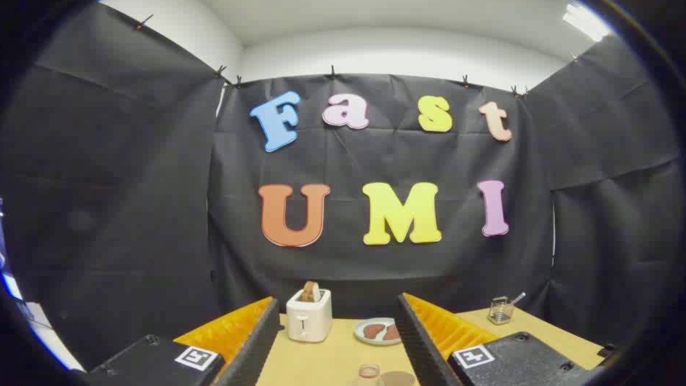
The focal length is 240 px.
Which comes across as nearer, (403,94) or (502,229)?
(502,229)

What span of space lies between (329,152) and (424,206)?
518mm

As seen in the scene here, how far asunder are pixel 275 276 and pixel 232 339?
938 mm

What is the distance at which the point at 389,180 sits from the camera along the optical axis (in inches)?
41.81

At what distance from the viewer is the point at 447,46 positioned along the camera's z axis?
5.134ft

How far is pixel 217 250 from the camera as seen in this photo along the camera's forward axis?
0.975 meters

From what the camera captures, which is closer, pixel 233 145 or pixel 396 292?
pixel 396 292

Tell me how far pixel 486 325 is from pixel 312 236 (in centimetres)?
82.9

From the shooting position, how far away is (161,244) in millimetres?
717

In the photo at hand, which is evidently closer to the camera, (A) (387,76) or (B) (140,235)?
(B) (140,235)

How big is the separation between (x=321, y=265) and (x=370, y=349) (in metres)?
0.449

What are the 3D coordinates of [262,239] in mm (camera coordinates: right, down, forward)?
(-353, 228, 981)

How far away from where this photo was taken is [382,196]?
3.384 feet

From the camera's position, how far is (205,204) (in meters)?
0.972

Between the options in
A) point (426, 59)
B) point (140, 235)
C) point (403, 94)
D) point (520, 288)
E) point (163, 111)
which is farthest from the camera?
point (426, 59)

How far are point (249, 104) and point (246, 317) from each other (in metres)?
1.358

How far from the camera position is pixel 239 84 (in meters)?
1.241

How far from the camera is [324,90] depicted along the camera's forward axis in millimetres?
1223

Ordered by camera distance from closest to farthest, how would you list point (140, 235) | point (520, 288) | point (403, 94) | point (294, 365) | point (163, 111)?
point (294, 365) → point (140, 235) → point (163, 111) → point (520, 288) → point (403, 94)

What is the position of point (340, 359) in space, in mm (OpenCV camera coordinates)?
(-2, 542, 523)

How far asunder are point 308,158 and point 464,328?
3.497 feet

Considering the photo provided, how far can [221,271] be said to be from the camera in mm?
952

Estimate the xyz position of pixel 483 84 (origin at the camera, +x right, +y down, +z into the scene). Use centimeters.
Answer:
(98.2, -89.5, 129.1)
